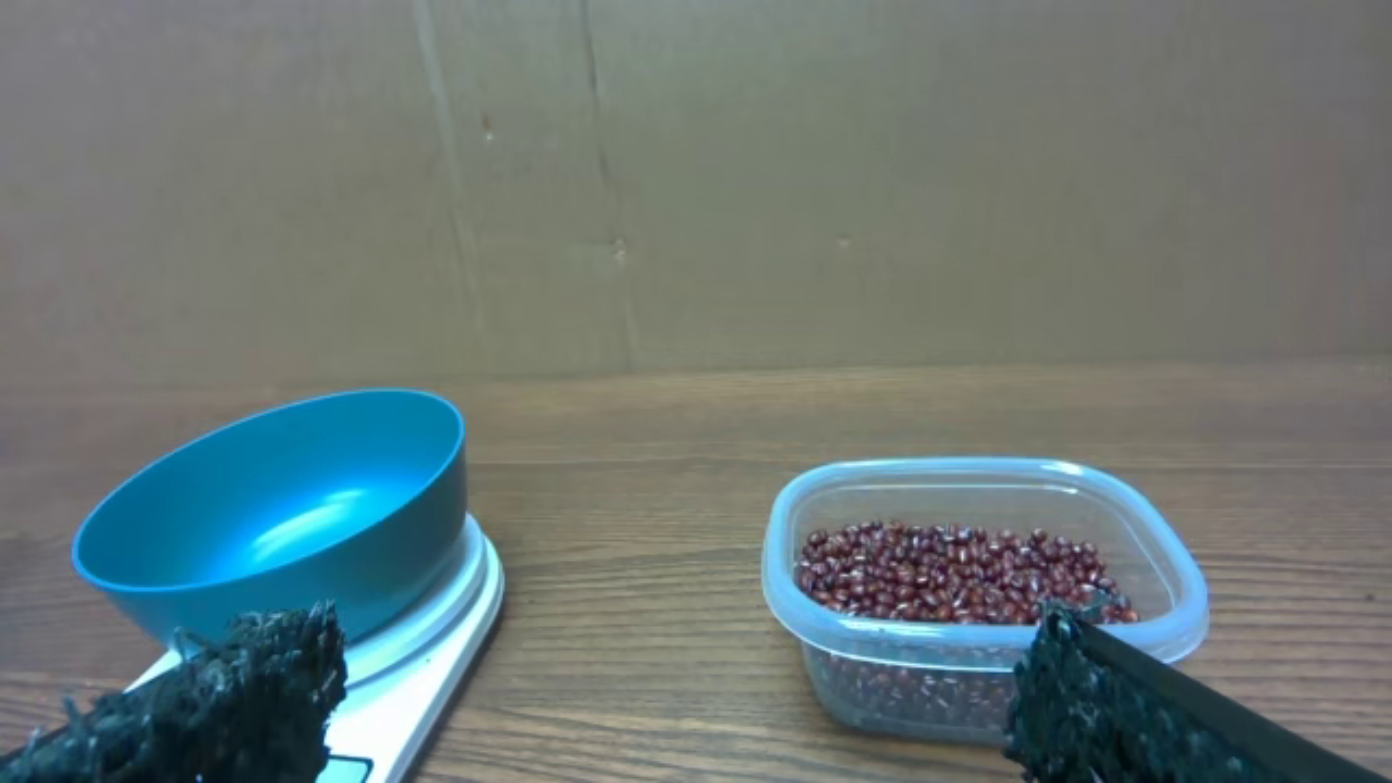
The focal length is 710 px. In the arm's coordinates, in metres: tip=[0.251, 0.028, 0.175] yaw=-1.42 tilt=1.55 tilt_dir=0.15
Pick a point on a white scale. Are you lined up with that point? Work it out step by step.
White scale: pixel (407, 662)
Spot straight below the gripper: below the image
Error right in the image ≈ -0.144 m
Error up in the image ≈ 0.162 m
Image right, in the arm's axes = (cos(yaw), sin(yaw)) = (cos(-1.42), sin(-1.42)) = (0.150, -0.989)
Image up, in the arm's axes = (-sin(yaw), cos(yaw)) = (0.989, 0.150)
Move = error right × image right + error up × image up = -0.144 × (0.150, -0.989) + 0.162 × (0.989, 0.150) = (0.139, 0.167) m
Target = tip + move = (0.251, 0.028) + (0.139, 0.167) = (0.390, 0.195) m
Distance to move = √(0.139² + 0.167²) = 0.217 m
Lined up (within 0.02 m)? 0.217 ≥ 0.02, so no
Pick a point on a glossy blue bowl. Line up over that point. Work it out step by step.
Glossy blue bowl: pixel (296, 512)
Spot straight below the gripper: below the image
Error right in the image ≈ -0.236 m
Error up in the image ≈ 0.254 m
Image right, in the arm's axes = (cos(yaw), sin(yaw)) = (cos(-1.42), sin(-1.42)) = (0.150, -0.989)
Image up, in the arm's axes = (-sin(yaw), cos(yaw)) = (0.989, 0.150)
Move = error right × image right + error up × image up = -0.236 × (0.150, -0.989) + 0.254 × (0.989, 0.150) = (0.216, 0.272) m
Target = tip + move = (0.251, 0.028) + (0.216, 0.272) = (0.467, 0.300) m
Distance to move = √(0.216² + 0.272²) = 0.347 m
Lined up to begin with (within 0.02 m)? 0.347 ≥ 0.02, so no
